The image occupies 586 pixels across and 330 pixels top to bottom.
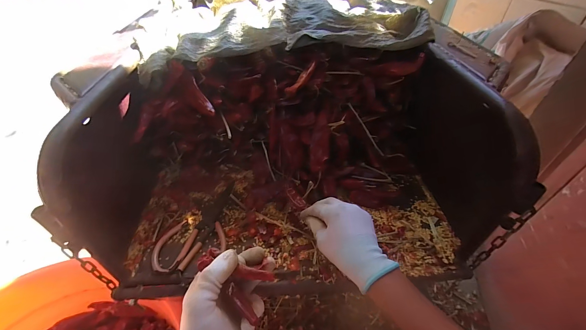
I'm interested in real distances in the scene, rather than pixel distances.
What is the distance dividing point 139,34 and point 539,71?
1112mm

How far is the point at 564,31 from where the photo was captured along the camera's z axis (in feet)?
2.56

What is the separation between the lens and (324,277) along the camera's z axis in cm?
38.7

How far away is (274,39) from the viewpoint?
0.43 m

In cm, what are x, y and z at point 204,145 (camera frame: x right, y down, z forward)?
(-18.2, -3.9, 53.9)

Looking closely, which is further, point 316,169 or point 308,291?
point 308,291

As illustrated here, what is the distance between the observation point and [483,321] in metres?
0.74

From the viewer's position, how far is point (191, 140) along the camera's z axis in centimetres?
52.6

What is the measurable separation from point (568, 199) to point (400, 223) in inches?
16.08

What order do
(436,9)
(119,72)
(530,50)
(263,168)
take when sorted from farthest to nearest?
1. (436,9)
2. (530,50)
3. (263,168)
4. (119,72)

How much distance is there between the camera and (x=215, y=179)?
0.51 metres

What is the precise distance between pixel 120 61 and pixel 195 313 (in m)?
0.39

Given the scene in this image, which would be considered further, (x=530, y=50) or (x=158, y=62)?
(x=530, y=50)

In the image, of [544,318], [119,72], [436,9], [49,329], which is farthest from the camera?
[436,9]

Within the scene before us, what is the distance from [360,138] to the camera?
525 mm

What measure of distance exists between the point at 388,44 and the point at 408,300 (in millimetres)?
413

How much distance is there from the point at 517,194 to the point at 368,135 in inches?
10.31

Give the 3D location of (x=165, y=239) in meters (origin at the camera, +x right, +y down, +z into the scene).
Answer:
(-0.209, 0.123, 0.429)

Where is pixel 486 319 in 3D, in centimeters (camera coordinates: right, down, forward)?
(54.3, 43.4, 73.3)

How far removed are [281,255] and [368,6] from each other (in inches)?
21.03

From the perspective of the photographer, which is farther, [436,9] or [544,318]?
[436,9]

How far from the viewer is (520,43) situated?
876 mm

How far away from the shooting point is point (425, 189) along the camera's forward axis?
50.7 cm
